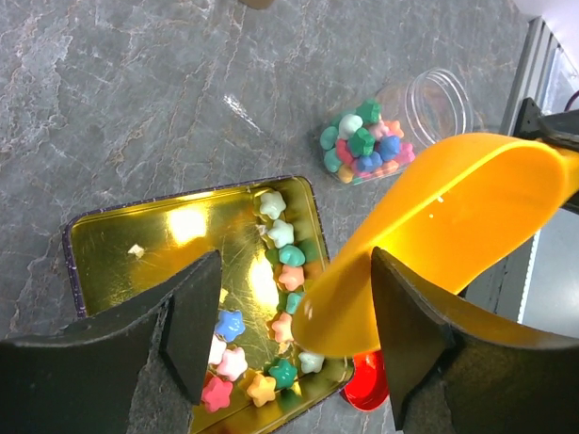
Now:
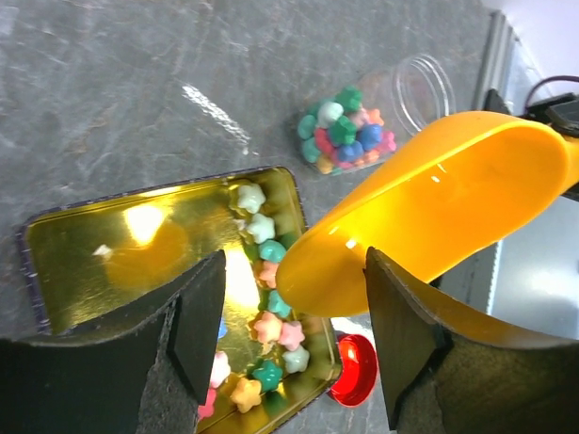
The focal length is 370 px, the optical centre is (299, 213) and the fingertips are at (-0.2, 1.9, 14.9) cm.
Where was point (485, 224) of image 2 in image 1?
[490, 242]
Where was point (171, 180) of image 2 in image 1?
[199, 187]
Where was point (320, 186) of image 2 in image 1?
[341, 195]
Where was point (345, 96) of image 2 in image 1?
[366, 109]
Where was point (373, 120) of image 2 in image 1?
[392, 132]
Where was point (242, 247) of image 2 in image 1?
[263, 251]
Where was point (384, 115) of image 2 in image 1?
[404, 127]
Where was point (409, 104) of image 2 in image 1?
[426, 116]
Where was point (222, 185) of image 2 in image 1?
[246, 193]
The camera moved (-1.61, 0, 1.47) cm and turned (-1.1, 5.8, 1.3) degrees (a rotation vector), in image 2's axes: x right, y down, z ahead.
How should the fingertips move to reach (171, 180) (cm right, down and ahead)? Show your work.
In image 1: (199, 187)
Lens distortion: small
With the camera's turn undone = (199, 187) rotated by (1.1, -5.8, -1.3) degrees = (157, 182)
Disparity in x = 157 - 171 = -14 px
Pixels from centre = 157 - 299 = -142 px
Depth = (focal length * move right - pixels from centre * move ahead) / disparity = (370 * (-1.61) - (-142) * 1.47) / (-14) = (-595.7 - (-208.74)) / (-14) = -386.96 / (-14) = 27.6 cm
Right of the camera = (x - centre x) * depth / focal length = (171 - 299) * 27.6 / 370 = -9.5 cm
Down from the camera = (y - centre y) * depth / focal length = (180 - 213) * 27.6 / 370 = -2.5 cm
Offset = (right, down, depth) - fingertips = (-9.5, -2.5, 27.6) - (-0.2, 1.9, 14.9) = (-9.3, -4.4, 12.7) cm
Would closing now pinch that exact spot? no
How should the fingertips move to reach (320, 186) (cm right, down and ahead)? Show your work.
In image 1: (341, 195)
Lens distortion: small
With the camera's turn undone = (341, 195) rotated by (1.1, -5.8, -1.3) degrees = (303, 187)
Disparity in x = 303 - 320 = -17 px
Pixels from centre = 303 - 299 = 4 px
Depth = (focal length * move right - pixels from centre * move ahead) / disparity = (370 * (-1.61) - 4 * 1.47) / (-17) = (-595.7 - 5.88) / (-17) = -601.58 / (-17) = 35.4 cm
Right of the camera = (x - centre x) * depth / focal length = (320 - 299) * 35.4 / 370 = 2.0 cm
Down from the camera = (y - centre y) * depth / focal length = (186 - 213) * 35.4 / 370 = -2.6 cm
Offset = (right, down, depth) - fingertips = (2.0, -2.6, 35.4) - (-0.2, 1.9, 14.9) = (2.2, -4.5, 20.5) cm
Would closing now pinch that exact spot? no
